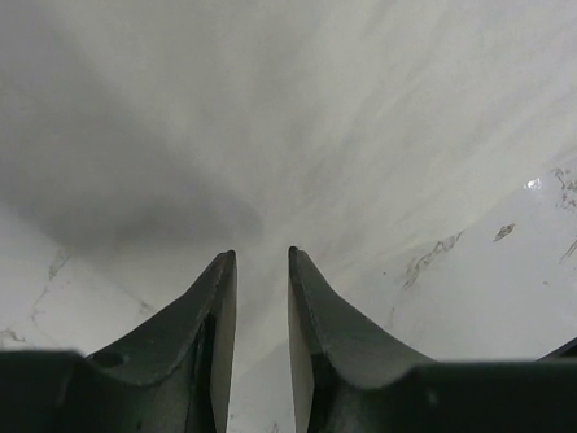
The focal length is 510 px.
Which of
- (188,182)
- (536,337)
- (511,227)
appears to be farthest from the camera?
(536,337)

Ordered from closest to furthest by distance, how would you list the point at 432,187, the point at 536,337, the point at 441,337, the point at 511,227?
the point at 432,187, the point at 511,227, the point at 441,337, the point at 536,337

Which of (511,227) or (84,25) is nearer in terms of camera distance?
(84,25)

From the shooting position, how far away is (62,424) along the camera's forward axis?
0.103ft

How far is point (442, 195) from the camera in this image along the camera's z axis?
0.639 feet

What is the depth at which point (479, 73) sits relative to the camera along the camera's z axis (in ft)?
0.540

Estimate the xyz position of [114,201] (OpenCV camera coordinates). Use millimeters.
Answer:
(-50, -4, 145)

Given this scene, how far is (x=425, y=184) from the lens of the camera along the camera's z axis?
0.188 meters

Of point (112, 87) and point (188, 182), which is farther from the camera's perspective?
point (188, 182)

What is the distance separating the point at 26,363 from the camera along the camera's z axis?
3.4 centimetres

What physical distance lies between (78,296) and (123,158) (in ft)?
0.172

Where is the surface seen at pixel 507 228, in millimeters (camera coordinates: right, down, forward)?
(94, 5, 223)

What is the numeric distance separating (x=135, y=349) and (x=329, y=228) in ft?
0.370

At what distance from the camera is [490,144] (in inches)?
7.38

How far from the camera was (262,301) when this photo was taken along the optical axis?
0.195 metres

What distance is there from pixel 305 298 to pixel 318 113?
0.218 feet

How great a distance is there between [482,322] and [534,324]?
0.045m

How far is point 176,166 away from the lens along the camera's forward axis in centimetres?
14.5

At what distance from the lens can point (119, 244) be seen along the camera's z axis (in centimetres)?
15.4

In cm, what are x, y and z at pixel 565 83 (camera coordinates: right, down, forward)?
(9.9, -4.7, 18.2)

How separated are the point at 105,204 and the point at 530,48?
143 millimetres

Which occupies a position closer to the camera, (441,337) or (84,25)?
(84,25)

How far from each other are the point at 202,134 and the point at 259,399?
5.66 inches
